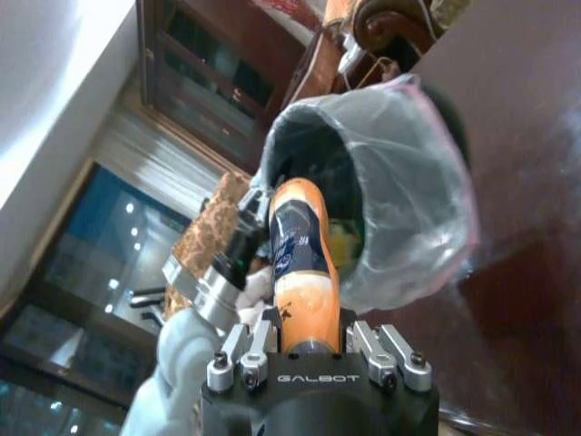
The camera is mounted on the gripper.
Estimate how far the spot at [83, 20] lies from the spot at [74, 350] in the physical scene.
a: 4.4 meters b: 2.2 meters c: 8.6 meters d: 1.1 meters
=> b: 2.2 meters
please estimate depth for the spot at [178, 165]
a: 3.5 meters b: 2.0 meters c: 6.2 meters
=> a: 3.5 meters
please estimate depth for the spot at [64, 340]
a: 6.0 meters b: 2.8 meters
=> b: 2.8 meters
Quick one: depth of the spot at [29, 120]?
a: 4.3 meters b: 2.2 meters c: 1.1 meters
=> b: 2.2 meters
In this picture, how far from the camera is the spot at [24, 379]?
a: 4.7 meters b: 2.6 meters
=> b: 2.6 meters
